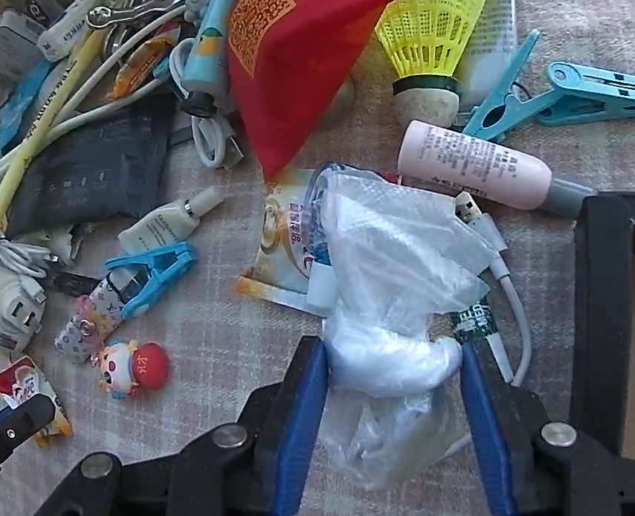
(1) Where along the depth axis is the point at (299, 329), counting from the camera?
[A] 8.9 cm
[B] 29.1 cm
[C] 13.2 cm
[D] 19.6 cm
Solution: D
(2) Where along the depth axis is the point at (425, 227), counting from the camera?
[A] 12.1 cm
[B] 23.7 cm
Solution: A
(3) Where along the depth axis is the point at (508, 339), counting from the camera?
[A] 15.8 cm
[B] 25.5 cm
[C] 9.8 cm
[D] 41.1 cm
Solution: A
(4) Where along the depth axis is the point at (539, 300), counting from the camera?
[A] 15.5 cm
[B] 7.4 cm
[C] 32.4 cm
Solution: A
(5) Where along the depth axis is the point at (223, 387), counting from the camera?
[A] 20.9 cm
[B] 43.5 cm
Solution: A
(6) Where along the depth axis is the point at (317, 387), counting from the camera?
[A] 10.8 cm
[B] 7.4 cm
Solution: A
